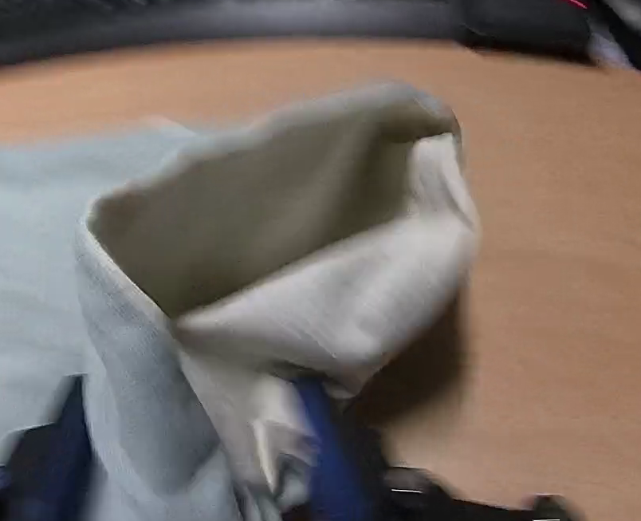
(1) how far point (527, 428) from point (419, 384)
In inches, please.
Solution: 1.7
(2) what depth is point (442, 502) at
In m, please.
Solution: 0.076
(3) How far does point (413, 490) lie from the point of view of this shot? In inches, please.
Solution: 3.1
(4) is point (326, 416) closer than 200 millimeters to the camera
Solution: yes
